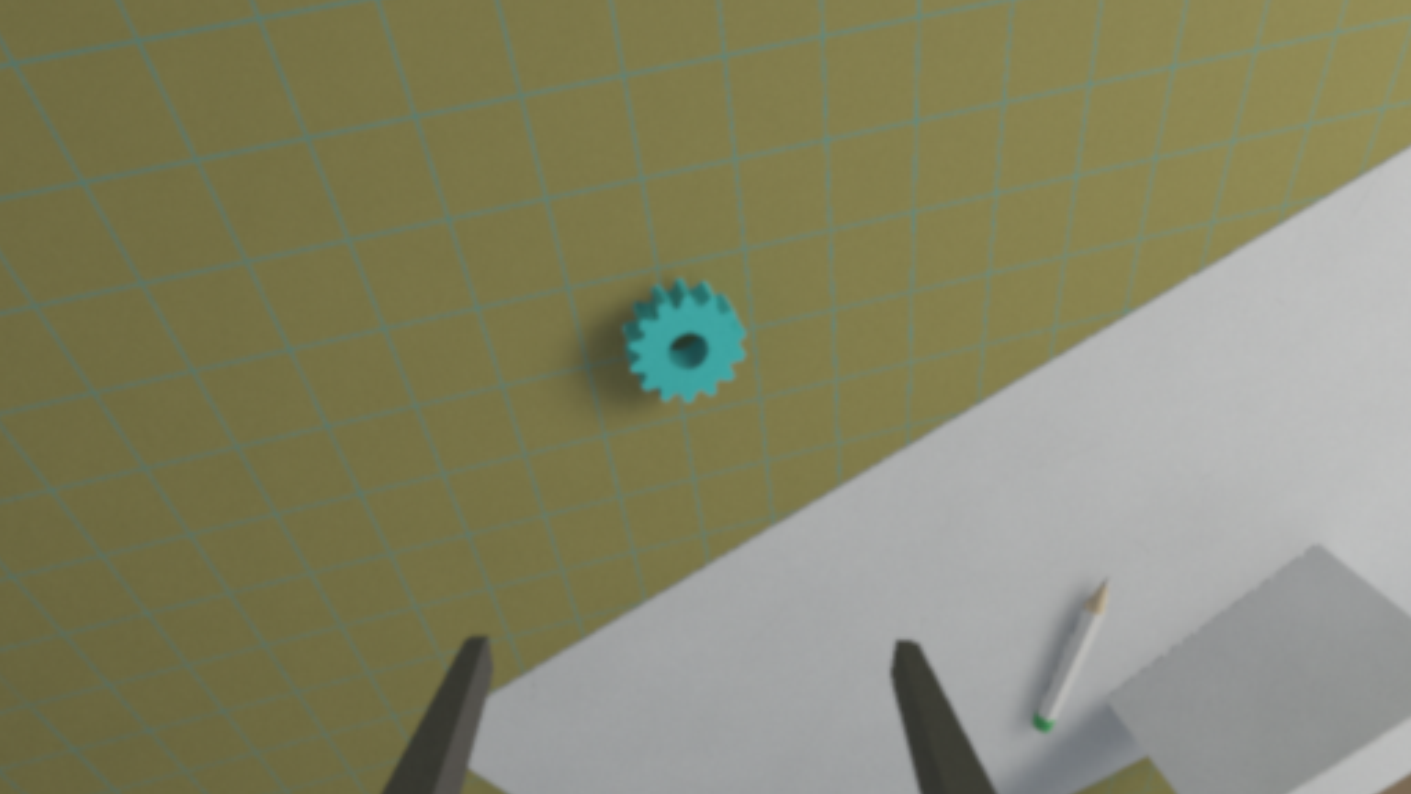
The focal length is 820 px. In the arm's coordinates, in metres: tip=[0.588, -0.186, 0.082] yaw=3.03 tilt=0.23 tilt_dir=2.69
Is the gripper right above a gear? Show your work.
Gear: pixel (693, 359)
Spot straight below the gripper: (597, 317)
Offset right in the image ≈ 0.027 m
Offset up in the image ≈ -0.012 m
Image right, in the arm's axes = (cos(yaw), sin(yaw)) = (cos(3.03), sin(3.03)) = (-0.994, 0.111)
Image up, in the arm's axes = (-sin(yaw), cos(yaw)) = (-0.111, -0.994)
Move = offset right · image right + offset up · image up = 0.027 · (-0.994, 0.111) + (-0.012) · (-0.111, -0.994) = (-0.026, 0.015) m
Goal = tip + move = (0.588, -0.186) + (-0.026, 0.015) = (0.562, -0.171) m
Distance to move = √((-0.026)² + 0.015²) = 0.030 m
Lined up (within 0.02 m)? 0.030 ≥ 0.02, so no
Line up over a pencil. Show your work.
Pencil: pixel (1070, 660)
Spot straight below the gripper: (597, 317)
Offset right in the image ≈ 0.202 m
Offset up in the image ≈ -0.185 m
Image right, in the arm's axes = (cos(yaw), sin(yaw)) = (cos(3.03), sin(3.03)) = (-0.994, 0.111)
Image up, in the arm's axes = (-sin(yaw), cos(yaw)) = (-0.111, -0.994)
Move = offset right · image right + offset up · image up = 0.202 · (-0.994, 0.111) + (-0.185) · (-0.111, -0.994) = (-0.180, 0.206) m
Goal = tip + move = (0.588, -0.186) + (-0.180, 0.206) = (0.408, 0.020) m
Distance to move = √((-0.180)² + 0.206²) = 0.274 m
Lined up to begin with (within 0.02 m)? 0.274 ≥ 0.02, so no
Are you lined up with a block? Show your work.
Block: pixel (1299, 707)
Spot straight below the gripper: (597, 317)
Offset right in the image ≈ 0.281 m
Offset up in the image ≈ -0.183 m
Image right, in the arm's axes = (cos(yaw), sin(yaw)) = (cos(3.03), sin(3.03)) = (-0.994, 0.111)
Image up, in the arm's axes = (-sin(yaw), cos(yaw)) = (-0.111, -0.994)
Move = offset right · image right + offset up · image up = 0.281 · (-0.994, 0.111) + (-0.183) · (-0.111, -0.994) = (-0.259, 0.213) m
Goal = tip + move = (0.588, -0.186) + (-0.259, 0.213) = (0.329, 0.027) m
Distance to move = √((-0.259)² + 0.213²) = 0.335 m
Lined up (within 0.02 m)? 0.335 ≥ 0.02, so no
